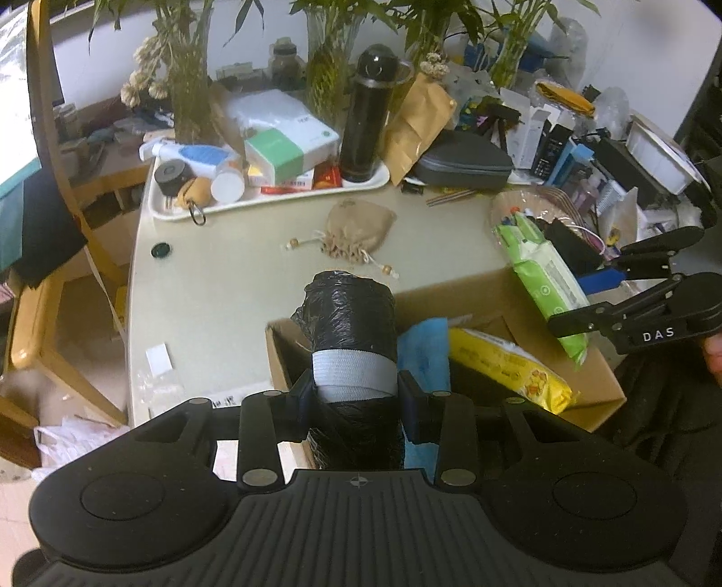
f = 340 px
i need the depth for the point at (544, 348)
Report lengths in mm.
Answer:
Roughly 304 millimeters.
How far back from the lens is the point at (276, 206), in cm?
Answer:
It's roughly 52.0 centimeters from the lens.
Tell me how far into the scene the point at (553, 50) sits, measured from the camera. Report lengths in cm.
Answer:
Maybe 84.3 centimeters.
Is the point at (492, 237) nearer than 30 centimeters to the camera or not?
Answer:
No
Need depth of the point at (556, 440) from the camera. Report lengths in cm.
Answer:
Close to 7.3 centimeters.
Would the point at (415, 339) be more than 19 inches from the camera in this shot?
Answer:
No
